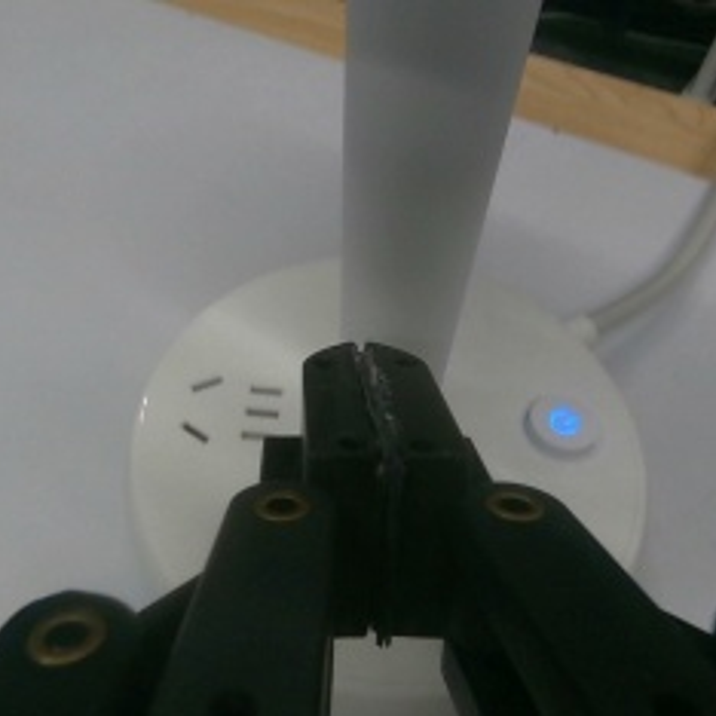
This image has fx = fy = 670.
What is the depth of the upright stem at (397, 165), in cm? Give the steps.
True span: about 2.2 cm
Endpoints: (343, 151), (491, 190)
Span in pixels = sqrt((491 - 343)^2 + (190 - 151)^2) = 153 px
Depth = focal length * true span / span in pixels = 670 * 2.2 / 153 = 9.6 cm
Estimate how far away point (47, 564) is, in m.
0.162
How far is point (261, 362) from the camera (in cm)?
16.2
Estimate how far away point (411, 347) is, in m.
0.101
